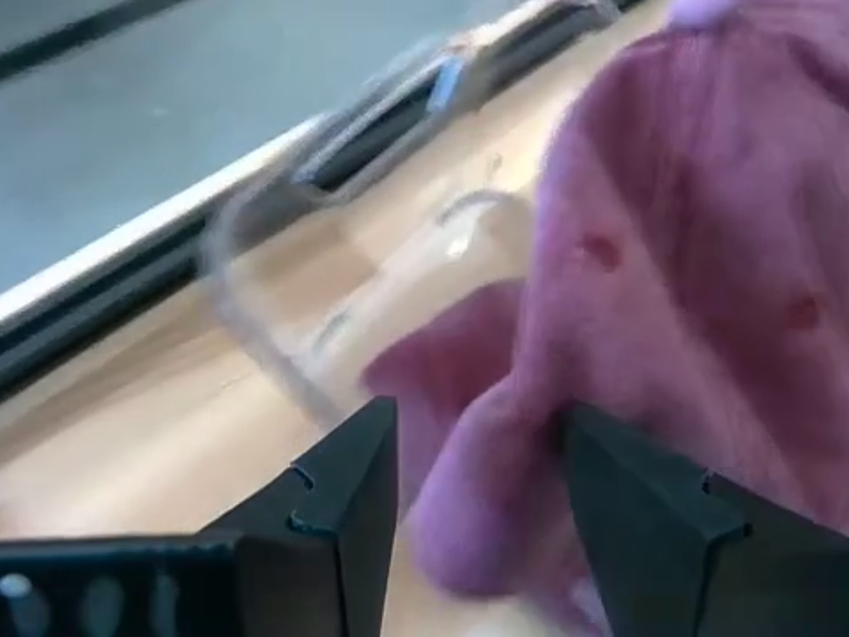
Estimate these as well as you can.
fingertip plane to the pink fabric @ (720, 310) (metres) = 0.023
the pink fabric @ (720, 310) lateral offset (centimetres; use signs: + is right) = 5.3
